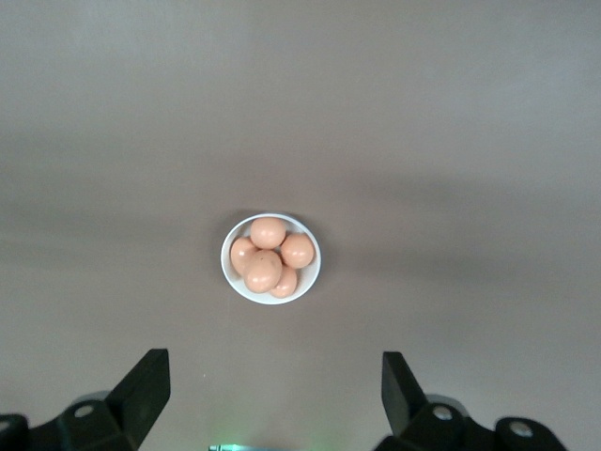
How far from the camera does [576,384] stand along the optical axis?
55.1 cm

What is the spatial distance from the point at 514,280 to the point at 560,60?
0.275 metres

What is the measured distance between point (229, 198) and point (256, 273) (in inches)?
4.37

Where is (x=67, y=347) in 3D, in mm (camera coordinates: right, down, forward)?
(-350, 178, 534)

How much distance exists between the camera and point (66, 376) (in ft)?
1.814

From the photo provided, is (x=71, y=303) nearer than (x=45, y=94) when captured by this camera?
No

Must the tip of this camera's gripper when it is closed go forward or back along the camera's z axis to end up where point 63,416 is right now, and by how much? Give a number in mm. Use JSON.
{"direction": "back", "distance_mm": 60}

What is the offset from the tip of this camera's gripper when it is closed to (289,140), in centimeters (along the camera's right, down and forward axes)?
(-0.5, -16.2, 26.7)

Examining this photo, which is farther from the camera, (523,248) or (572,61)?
(523,248)

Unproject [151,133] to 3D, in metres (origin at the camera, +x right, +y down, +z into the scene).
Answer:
(-0.179, -0.110, 0.428)

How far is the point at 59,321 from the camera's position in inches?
20.38

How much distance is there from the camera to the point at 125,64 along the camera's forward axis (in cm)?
40.2

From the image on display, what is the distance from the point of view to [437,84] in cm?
41.0

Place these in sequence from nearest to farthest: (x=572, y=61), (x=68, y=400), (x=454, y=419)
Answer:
(x=454, y=419), (x=572, y=61), (x=68, y=400)

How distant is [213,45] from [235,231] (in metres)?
0.209

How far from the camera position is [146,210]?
46.1 centimetres

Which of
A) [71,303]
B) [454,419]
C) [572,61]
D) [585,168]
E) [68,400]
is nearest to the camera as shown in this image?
[454,419]

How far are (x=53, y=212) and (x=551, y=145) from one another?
62.4 cm

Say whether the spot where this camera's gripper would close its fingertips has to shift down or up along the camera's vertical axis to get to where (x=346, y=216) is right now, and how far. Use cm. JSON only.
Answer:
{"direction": "up", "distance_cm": 7.3}

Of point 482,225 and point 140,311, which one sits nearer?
point 482,225

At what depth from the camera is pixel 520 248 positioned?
47.8cm

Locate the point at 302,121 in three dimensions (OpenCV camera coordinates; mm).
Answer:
(0, -123, 424)

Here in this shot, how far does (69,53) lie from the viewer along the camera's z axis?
39.8cm

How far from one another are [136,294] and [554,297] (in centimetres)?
58.3

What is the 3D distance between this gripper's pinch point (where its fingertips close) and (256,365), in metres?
0.413

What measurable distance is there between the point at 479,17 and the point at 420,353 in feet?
1.439

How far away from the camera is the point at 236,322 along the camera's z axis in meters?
0.519
